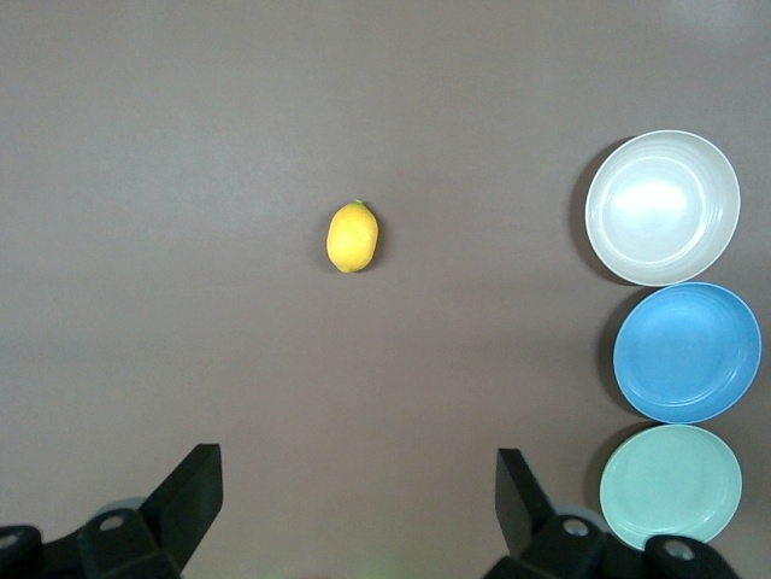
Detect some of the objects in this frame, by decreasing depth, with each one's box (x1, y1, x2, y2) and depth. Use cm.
mint green plate: [600, 425, 742, 550]; 67.7 cm
blue plate: [613, 282, 761, 423]; 64.4 cm
white plate: [585, 130, 741, 286]; 61.2 cm
yellow lemon: [326, 200, 378, 273]; 57.4 cm

